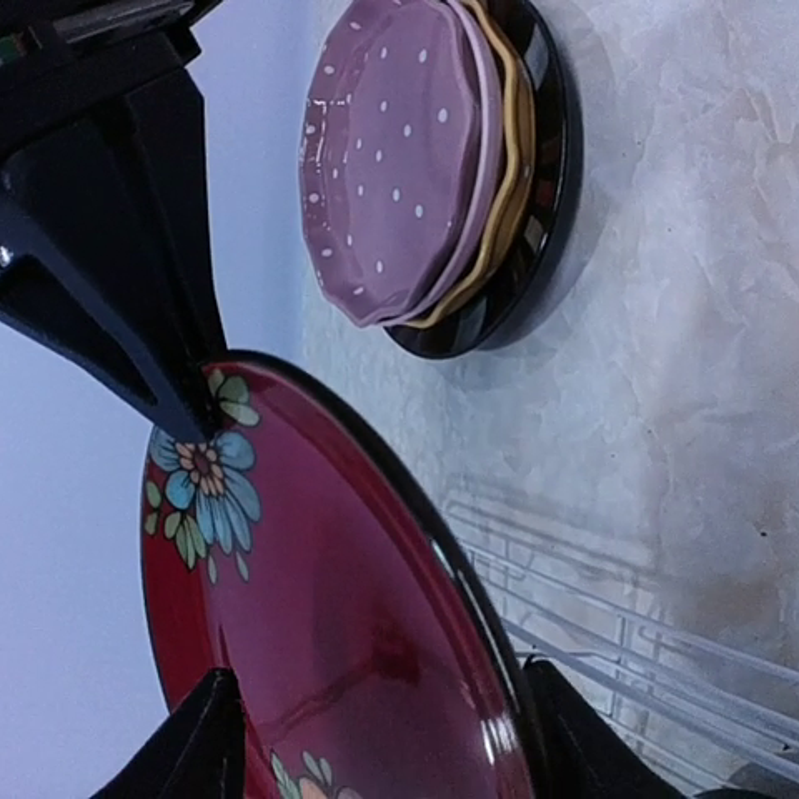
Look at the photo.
Ignoring sideways offset, the dish rack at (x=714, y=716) is ahead of the fingertips along the tool axis by 1.9 in.
Aligning the claw with the pink dotted plate at (x=390, y=157) in the gripper frame takes 0.4 in to the right and 2.9 in up.
The distance from the fingertips to the black plate at (x=538, y=250) is 8.0 in.
Lining the jaws up with the dish rack requires a translation of 5.4 in to the right and 4.3 in down.
Looking through the camera, the pink dotted plate at (x=390, y=157) is about 11.9 in away.
